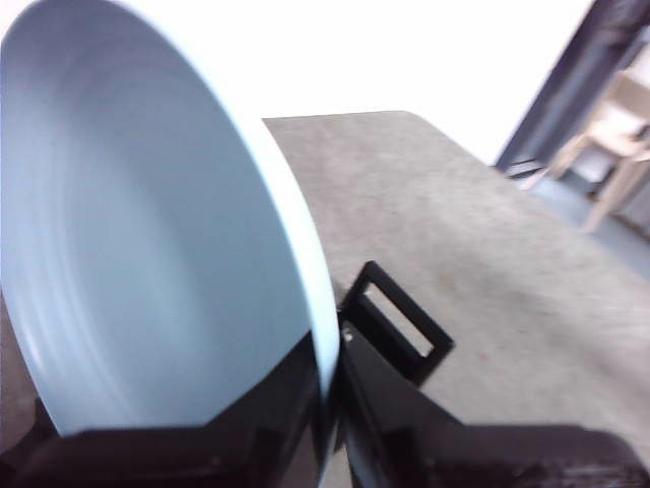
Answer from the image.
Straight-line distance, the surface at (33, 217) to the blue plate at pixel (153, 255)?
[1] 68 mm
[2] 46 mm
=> [1]
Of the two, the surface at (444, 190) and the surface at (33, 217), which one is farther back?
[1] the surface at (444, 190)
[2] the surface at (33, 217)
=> [1]
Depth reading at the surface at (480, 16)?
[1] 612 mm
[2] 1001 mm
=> [2]
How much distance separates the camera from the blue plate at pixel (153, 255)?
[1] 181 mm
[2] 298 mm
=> [1]
